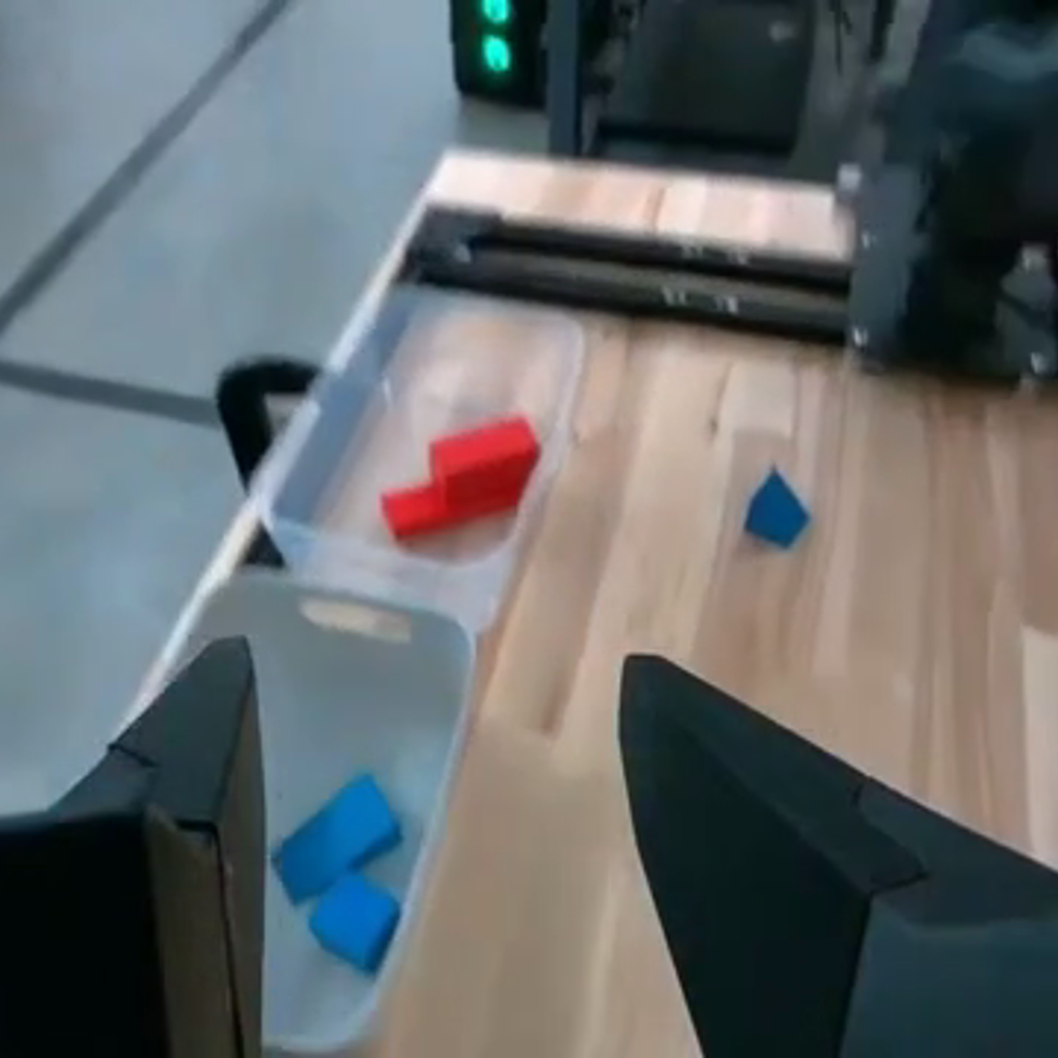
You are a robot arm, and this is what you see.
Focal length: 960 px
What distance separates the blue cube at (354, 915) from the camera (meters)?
0.416 m
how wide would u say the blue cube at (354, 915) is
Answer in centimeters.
3.3 cm
